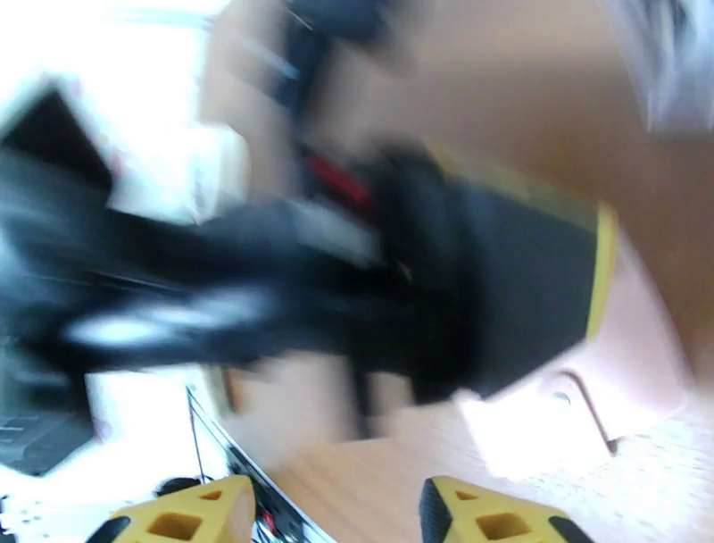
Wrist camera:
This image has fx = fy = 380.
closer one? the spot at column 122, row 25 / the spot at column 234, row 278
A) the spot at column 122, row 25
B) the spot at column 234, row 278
B)

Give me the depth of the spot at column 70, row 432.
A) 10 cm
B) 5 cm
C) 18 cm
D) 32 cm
A)

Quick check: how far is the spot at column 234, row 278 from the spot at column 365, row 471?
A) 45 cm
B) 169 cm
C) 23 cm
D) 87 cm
C)

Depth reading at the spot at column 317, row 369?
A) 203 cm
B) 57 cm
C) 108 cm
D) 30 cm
D)

